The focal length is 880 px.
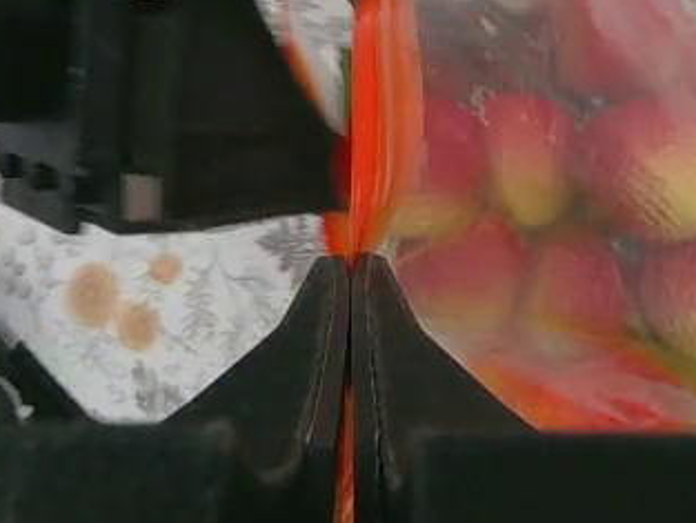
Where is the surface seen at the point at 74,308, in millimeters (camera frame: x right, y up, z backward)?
(-172, -28, -557)

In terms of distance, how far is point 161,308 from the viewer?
531mm

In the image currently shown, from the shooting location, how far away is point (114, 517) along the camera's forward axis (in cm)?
3.3

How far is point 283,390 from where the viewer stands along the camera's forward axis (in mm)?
89

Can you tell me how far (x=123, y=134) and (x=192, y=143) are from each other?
0.095 feet

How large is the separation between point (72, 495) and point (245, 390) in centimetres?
5.6

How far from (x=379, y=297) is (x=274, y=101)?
0.379 feet

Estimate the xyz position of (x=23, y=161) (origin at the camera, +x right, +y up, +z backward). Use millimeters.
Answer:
(-72, 22, -193)

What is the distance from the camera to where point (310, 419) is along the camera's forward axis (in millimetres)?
82

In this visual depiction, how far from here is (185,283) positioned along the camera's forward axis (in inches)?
20.73

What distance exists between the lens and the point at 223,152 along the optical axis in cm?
21.6

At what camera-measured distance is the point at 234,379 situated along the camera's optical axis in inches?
3.67

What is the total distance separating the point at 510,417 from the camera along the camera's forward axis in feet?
0.27

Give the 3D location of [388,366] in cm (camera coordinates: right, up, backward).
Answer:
(0.4, -1.1, -9.6)

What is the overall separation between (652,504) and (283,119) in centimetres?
20.2

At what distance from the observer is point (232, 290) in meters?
0.51

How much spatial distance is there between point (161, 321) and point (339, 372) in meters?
0.45
